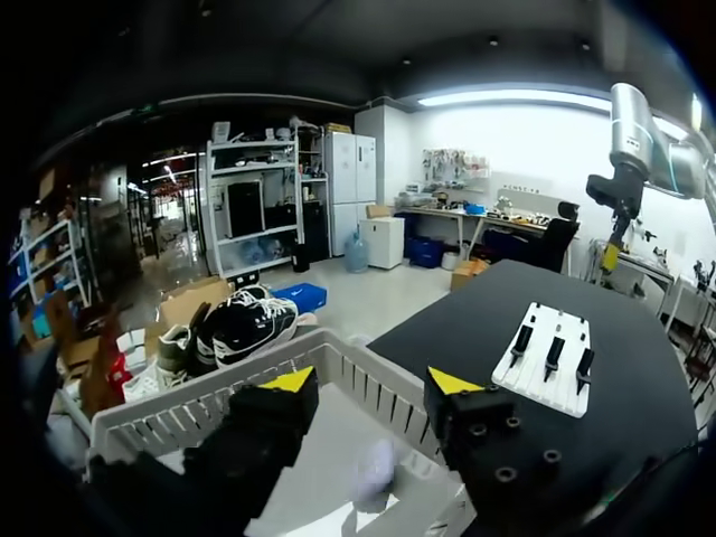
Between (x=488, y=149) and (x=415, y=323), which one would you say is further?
(x=488, y=149)

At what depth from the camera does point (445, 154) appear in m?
3.246

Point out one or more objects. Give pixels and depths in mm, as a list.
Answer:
- case (376, 474): 169 mm

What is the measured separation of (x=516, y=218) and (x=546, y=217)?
0.440 meters

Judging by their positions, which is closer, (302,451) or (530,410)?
(302,451)

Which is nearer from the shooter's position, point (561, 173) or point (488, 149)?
point (561, 173)

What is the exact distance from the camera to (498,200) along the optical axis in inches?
111.04

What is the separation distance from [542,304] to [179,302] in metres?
1.251

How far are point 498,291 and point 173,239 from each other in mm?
4946

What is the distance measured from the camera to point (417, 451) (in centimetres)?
19.3

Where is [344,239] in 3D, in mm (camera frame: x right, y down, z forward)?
(-457, -619, 3462)

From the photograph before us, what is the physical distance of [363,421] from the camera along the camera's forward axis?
234 millimetres

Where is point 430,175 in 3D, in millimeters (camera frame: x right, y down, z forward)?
(920, -1769, 3566)

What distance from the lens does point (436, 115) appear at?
10.273 ft

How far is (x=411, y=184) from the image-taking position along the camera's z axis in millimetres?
3812

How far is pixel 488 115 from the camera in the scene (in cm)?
254.2

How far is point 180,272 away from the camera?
288.0 centimetres

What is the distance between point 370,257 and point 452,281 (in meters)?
1.118
